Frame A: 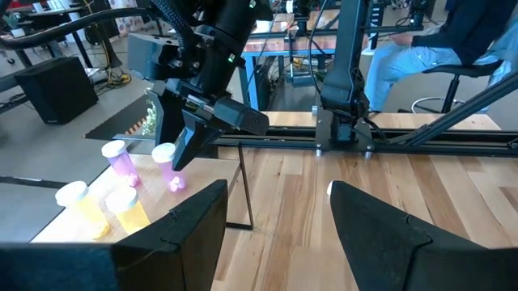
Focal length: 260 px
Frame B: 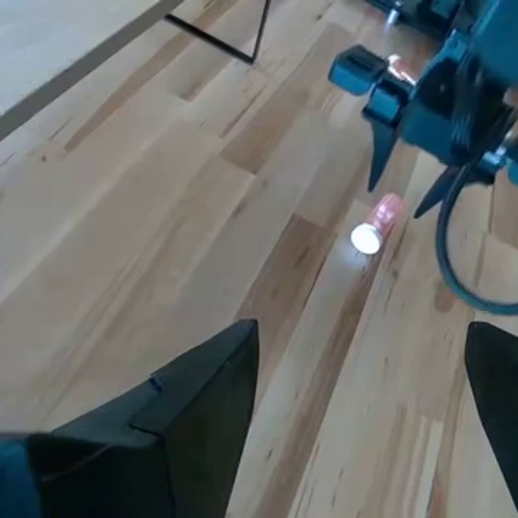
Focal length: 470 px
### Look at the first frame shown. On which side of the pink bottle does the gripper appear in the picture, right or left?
right

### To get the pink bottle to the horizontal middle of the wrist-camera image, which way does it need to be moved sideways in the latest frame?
left

